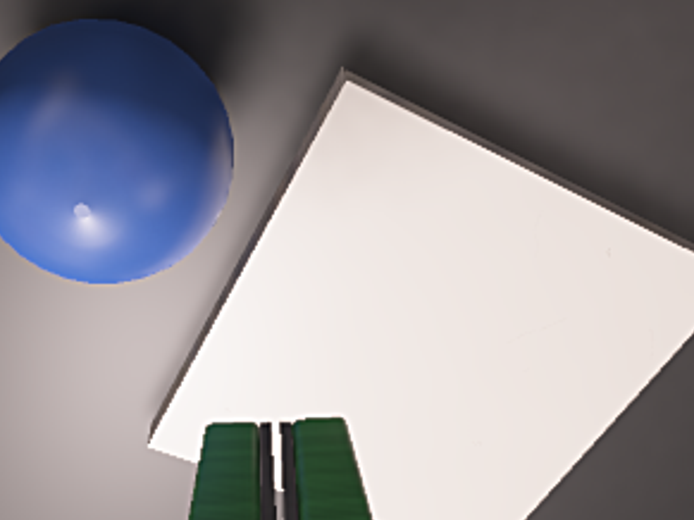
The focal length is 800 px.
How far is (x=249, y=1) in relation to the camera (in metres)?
0.133

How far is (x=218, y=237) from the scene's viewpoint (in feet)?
0.503

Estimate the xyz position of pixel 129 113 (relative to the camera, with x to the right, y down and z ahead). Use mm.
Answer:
(-29, -19, 104)

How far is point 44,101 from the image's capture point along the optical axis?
10.3 centimetres

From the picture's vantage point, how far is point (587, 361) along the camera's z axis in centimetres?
16.8

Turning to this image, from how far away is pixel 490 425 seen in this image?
174mm

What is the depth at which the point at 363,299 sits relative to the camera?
0.509 ft

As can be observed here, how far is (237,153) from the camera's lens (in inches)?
5.73

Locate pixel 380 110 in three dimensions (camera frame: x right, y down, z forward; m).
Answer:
(0.005, -0.025, 0.137)

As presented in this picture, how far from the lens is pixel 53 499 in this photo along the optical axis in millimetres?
182

